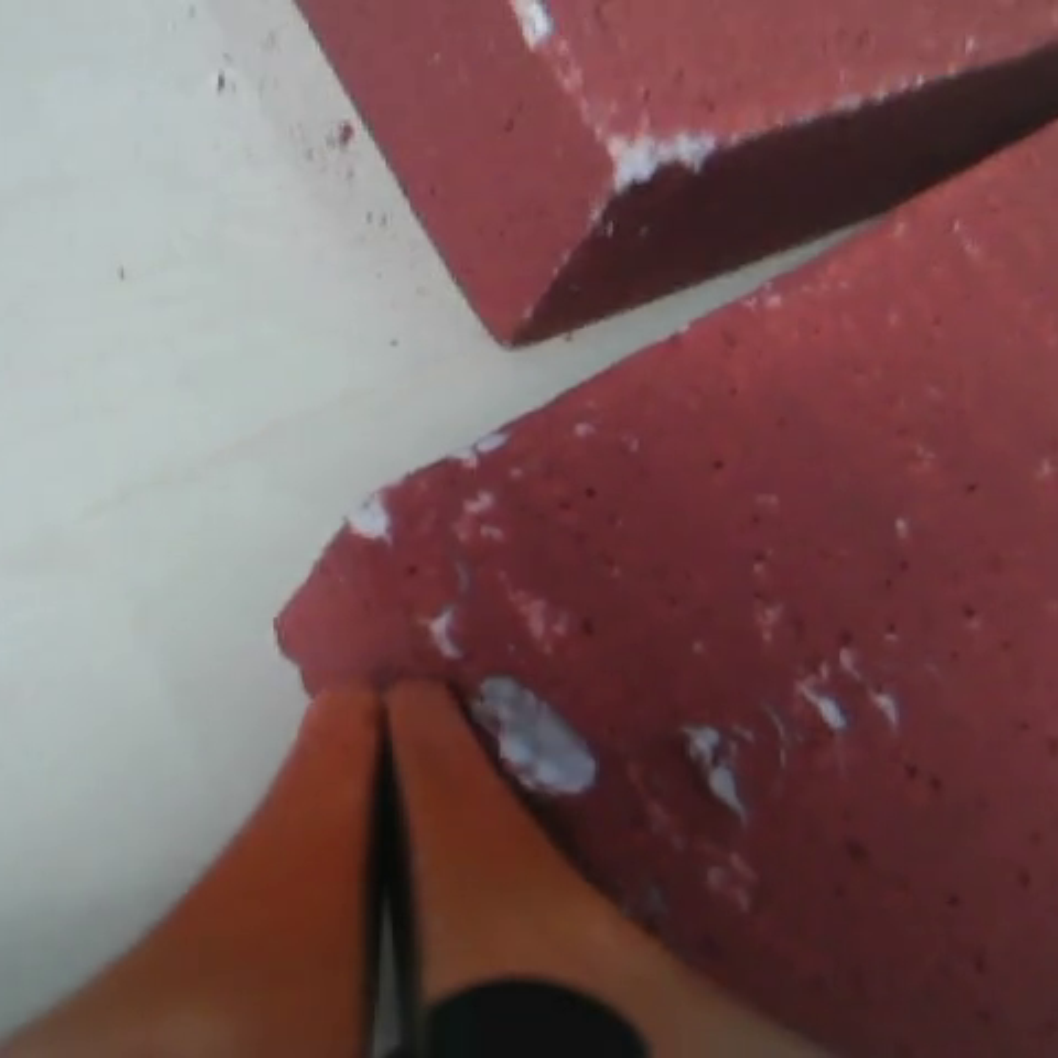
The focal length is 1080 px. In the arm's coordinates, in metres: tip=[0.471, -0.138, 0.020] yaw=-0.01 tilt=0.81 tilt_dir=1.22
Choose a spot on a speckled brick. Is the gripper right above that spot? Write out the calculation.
Speckled brick: at (591, 155)
Spot straight below the gripper: (292, 806)
Gap right in the image ≈ 0.032 m
Gap up in the image ≈ 0.090 m
Image right, in the arm's axes = (cos(yaw), sin(yaw)) = (cos(-0.01), sin(-0.01)) = (1.000, -0.010)
Image up, in the arm's axes = (-sin(yaw), cos(yaw)) = (0.010, 1.000)
Move = gap right × image right + gap up × image up = 0.032 × (1.000, -0.010) + 0.090 × (0.010, 1.000) = (0.033, 0.090) m
Target = tip + move = (0.471, -0.138) + (0.033, 0.090) = (0.504, -0.048) m
Distance to move = √(0.033² + 0.090²) = 0.096 m
Lined up (within 0.02 m)? 0.096 ≥ 0.02, so no
